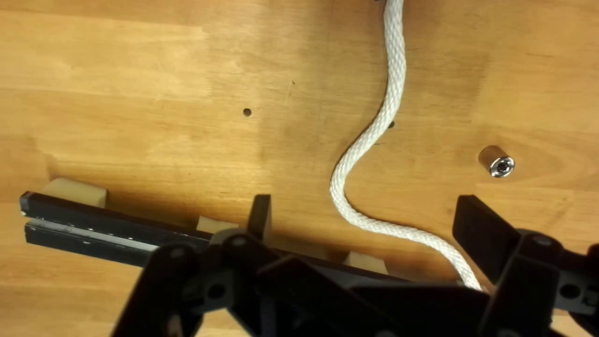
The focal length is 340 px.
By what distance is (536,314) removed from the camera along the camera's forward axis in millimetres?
75

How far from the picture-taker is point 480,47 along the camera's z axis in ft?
1.12

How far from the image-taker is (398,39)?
329mm

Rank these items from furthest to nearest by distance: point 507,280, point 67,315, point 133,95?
point 67,315
point 133,95
point 507,280

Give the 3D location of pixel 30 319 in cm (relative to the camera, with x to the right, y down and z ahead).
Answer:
(-43.6, 24.1, 55.6)

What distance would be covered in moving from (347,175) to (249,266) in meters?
0.32

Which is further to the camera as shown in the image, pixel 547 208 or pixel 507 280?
pixel 547 208

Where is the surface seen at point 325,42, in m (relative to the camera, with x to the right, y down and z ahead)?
(0.025, -0.127, 0.342)

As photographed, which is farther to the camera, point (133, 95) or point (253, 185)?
point (253, 185)

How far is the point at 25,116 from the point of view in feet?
1.25

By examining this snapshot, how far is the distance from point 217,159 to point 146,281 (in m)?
0.32

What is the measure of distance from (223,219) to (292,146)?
0.466ft

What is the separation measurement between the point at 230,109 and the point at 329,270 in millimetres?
217

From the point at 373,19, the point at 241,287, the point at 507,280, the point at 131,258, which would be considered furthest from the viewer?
the point at 131,258

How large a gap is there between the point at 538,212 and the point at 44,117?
60.1 cm

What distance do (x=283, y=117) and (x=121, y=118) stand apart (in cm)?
18.0

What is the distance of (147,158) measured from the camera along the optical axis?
0.41 m

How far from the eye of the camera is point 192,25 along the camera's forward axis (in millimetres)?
335

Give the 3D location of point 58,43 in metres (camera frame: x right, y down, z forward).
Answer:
(-0.243, -0.127, 0.344)

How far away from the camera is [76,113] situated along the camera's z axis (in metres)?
0.38

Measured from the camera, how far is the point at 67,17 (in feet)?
1.09

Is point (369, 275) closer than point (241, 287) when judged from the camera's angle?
No

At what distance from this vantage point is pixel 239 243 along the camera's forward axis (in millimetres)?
113
